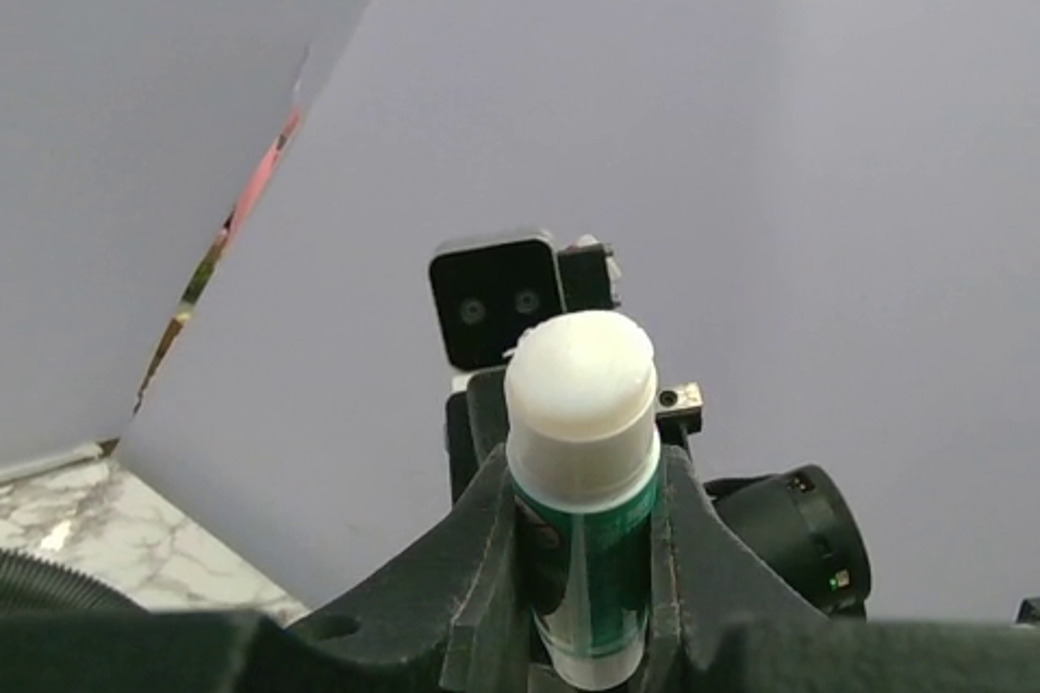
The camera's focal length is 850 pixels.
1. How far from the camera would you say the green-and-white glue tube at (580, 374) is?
9.8 centimeters.
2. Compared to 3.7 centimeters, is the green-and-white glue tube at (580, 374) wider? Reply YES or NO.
NO.
